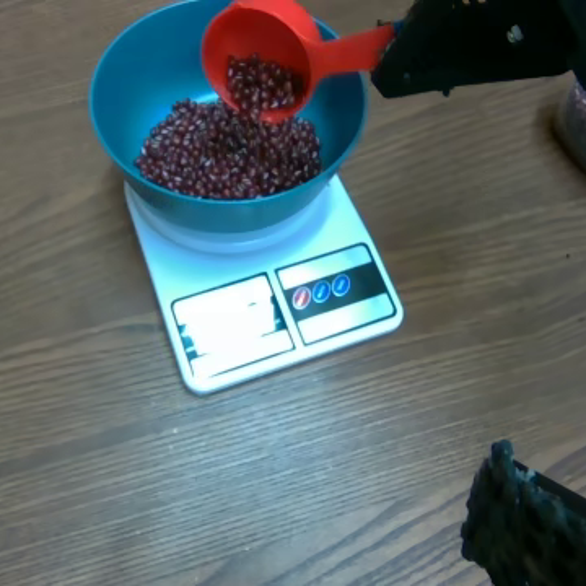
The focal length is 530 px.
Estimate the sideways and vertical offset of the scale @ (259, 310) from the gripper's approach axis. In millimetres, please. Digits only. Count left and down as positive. (-19, 90)
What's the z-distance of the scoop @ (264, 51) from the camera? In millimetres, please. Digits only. 276
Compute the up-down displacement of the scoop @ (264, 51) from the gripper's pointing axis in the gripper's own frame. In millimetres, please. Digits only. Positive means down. -65
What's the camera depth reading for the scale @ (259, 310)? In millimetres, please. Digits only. 348
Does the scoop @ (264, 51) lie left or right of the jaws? right
